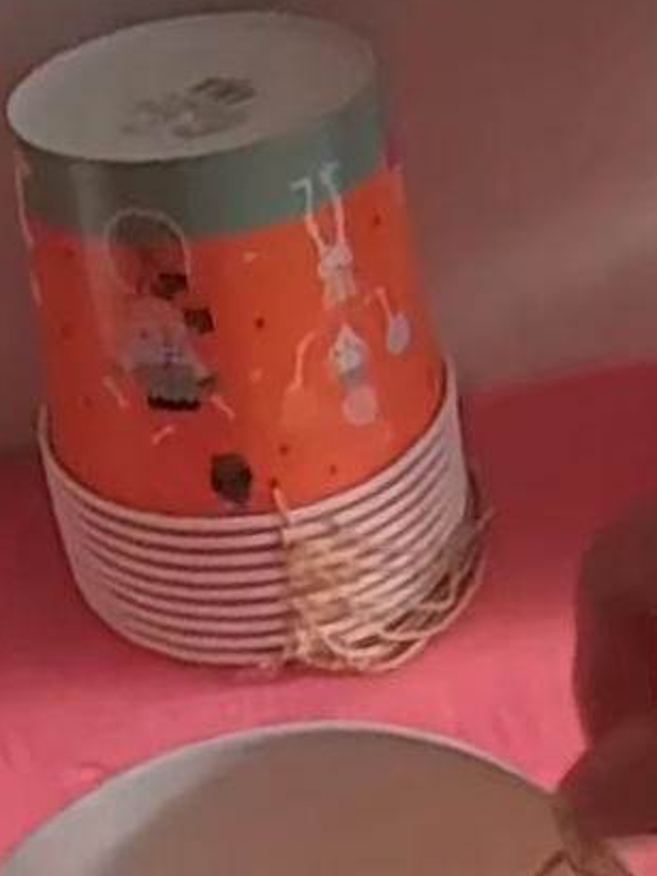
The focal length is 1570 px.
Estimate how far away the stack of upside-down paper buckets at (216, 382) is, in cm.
58.6
